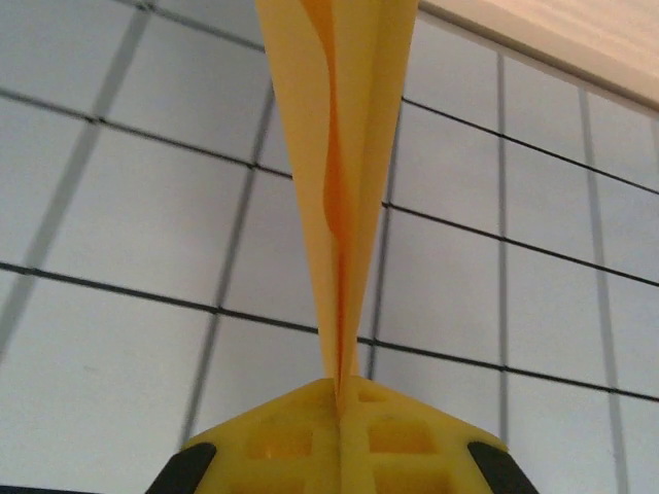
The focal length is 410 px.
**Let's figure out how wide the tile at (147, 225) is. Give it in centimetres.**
Roughly 9.0 centimetres.

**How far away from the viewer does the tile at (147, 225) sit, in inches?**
Roughly 9.5 inches.

